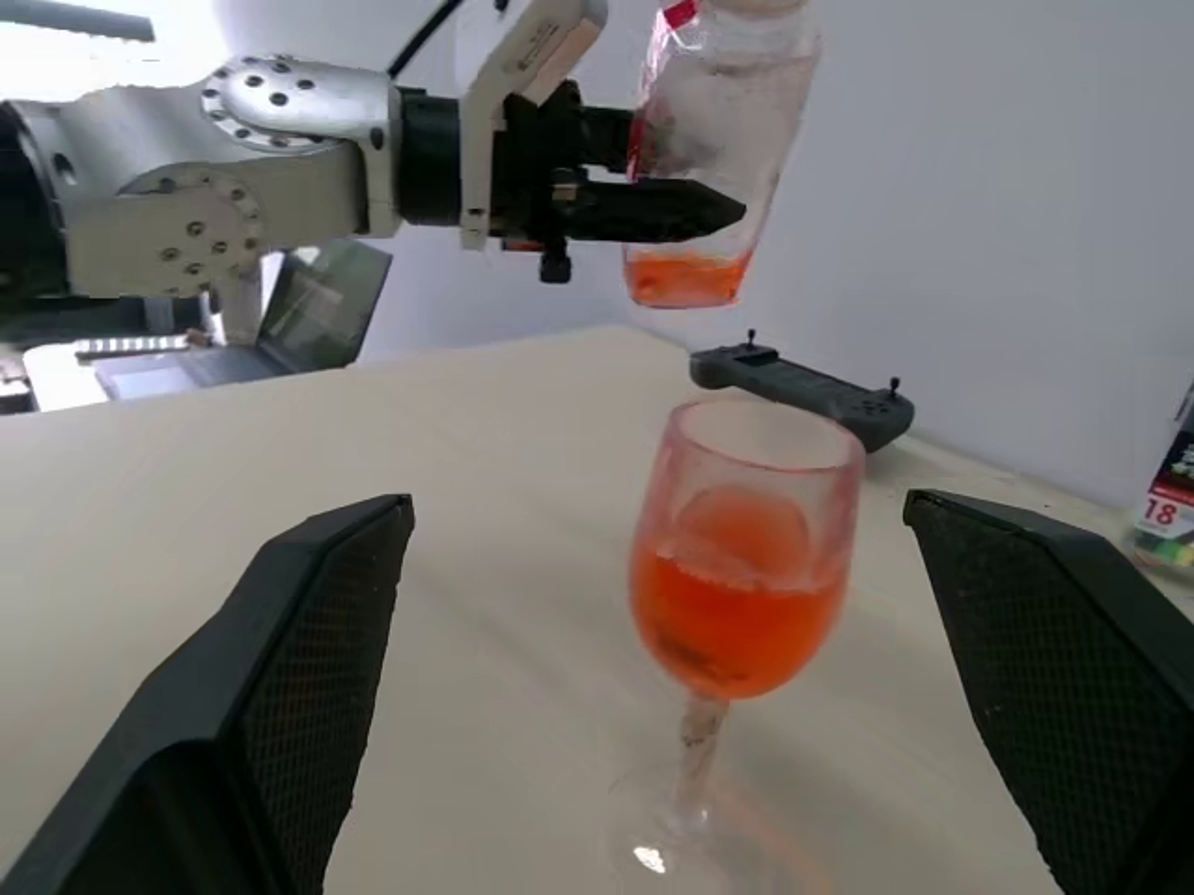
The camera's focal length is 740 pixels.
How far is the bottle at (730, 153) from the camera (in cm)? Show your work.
Actual span ≈ 6.2 cm
Endpoints: (633, 137), (784, 163)
Span in the image = √((784 - 633)² + (163 - 137)²) = 153 px
Distance = focal length × actual span / span in the image = 740 × 6.2 / 153 = 30.0 cm
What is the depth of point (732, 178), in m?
0.30
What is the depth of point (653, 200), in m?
0.30
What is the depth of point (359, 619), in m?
0.08
